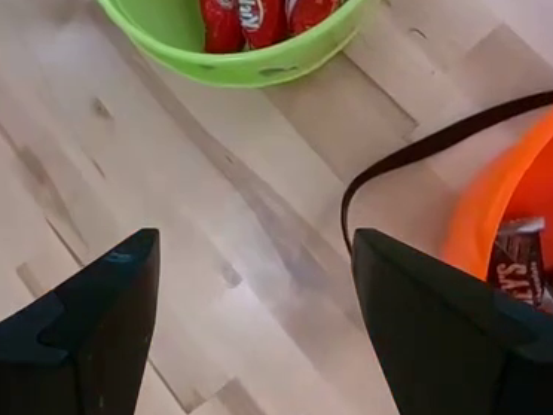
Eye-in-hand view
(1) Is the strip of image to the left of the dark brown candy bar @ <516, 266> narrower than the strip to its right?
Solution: no
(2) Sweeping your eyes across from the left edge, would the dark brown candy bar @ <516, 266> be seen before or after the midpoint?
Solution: after
